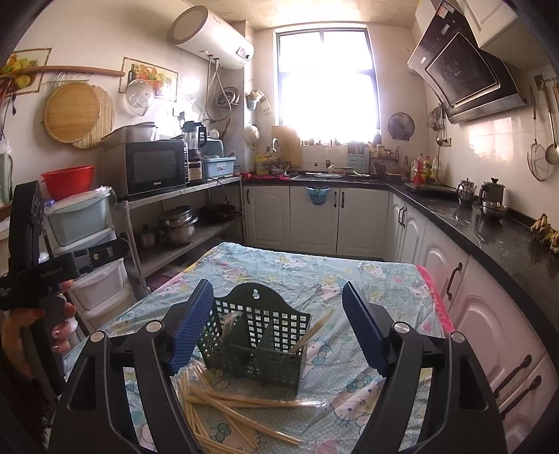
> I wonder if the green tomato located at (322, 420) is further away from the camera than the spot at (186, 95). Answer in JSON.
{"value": null}
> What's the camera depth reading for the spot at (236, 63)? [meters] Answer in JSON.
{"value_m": 1.6}
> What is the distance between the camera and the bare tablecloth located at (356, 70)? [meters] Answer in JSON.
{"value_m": null}
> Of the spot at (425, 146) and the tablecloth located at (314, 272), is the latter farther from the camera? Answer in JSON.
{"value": false}
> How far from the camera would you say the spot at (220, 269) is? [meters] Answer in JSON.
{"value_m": 0.7}
